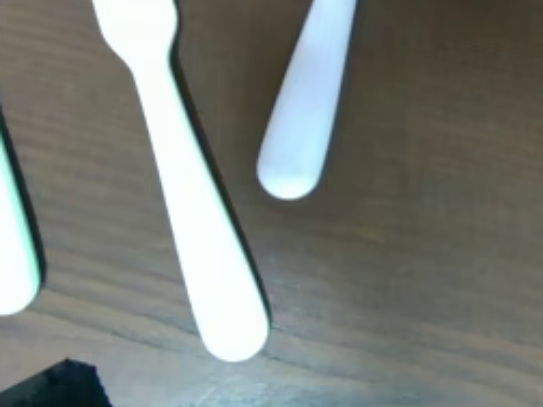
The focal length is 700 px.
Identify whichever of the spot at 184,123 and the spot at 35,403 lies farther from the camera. the spot at 184,123
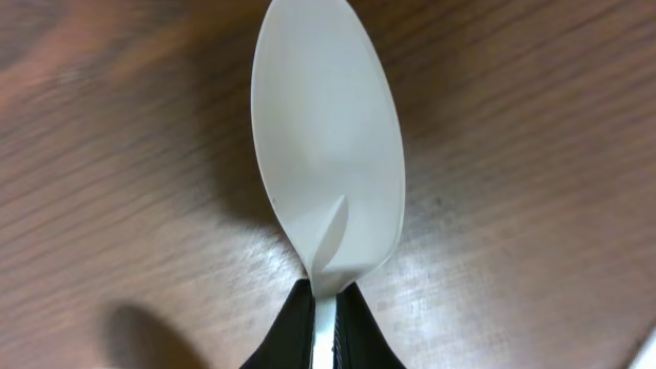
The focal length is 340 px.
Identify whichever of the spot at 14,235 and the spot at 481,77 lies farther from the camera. the spot at 14,235
